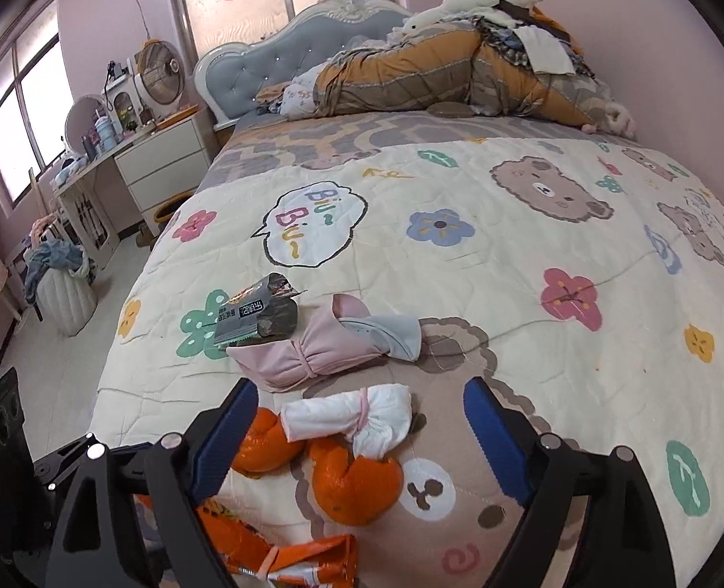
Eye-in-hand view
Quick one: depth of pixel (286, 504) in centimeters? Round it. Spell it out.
Fifteen centimetres
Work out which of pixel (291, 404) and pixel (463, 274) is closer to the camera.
Pixel (291, 404)
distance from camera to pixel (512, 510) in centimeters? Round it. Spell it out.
Thirteen centimetres
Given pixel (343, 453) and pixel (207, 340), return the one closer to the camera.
Pixel (343, 453)
